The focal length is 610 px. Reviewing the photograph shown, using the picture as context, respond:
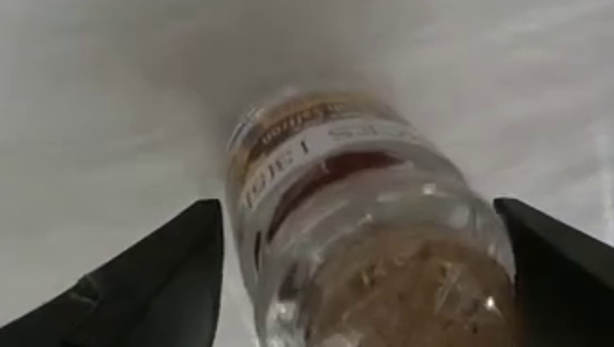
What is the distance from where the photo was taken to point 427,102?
0.135 m

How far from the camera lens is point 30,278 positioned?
5.18 inches

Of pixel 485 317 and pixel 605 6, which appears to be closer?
pixel 485 317

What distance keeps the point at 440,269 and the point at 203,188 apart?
6.6cm

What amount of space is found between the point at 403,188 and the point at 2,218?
0.085 meters

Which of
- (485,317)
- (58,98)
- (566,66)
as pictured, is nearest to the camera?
(485,317)

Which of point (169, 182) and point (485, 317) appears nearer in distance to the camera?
point (485, 317)

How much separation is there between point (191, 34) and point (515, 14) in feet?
0.229

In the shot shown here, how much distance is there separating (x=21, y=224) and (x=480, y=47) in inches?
4.10

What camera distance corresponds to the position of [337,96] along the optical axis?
0.119 metres

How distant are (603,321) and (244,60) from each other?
0.080 metres

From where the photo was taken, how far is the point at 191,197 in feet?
0.434

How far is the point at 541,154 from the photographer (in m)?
0.147

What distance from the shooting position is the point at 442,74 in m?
0.133

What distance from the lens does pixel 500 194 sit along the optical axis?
14.9cm

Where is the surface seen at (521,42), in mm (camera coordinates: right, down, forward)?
(48, -29, 134)

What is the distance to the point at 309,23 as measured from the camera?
0.122 m

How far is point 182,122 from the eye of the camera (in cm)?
12.5

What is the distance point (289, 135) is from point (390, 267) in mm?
33

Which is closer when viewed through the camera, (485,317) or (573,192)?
(485,317)

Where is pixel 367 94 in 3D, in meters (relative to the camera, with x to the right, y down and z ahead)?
(0.013, -0.017, 0.130)

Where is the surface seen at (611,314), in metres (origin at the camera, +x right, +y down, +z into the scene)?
(0.036, 0.016, 0.072)

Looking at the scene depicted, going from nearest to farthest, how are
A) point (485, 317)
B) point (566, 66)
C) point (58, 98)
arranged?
point (485, 317), point (58, 98), point (566, 66)
